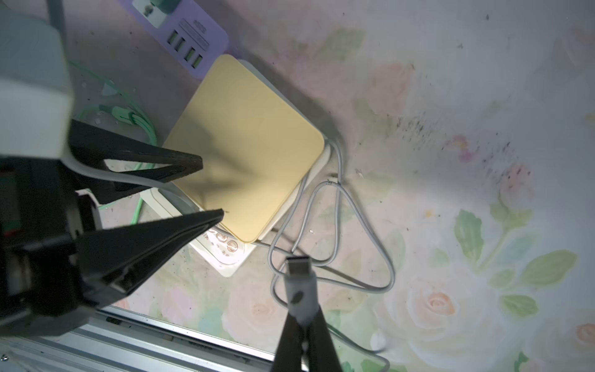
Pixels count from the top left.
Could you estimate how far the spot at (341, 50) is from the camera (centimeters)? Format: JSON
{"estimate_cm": 21.8}
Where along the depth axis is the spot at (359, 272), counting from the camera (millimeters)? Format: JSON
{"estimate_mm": 235}
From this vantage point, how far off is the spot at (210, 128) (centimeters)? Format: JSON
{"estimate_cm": 19.7}
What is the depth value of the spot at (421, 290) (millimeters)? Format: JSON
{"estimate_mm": 230}
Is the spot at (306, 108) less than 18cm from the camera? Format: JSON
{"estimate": false}
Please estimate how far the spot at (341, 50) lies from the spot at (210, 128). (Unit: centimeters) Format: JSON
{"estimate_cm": 15.2}
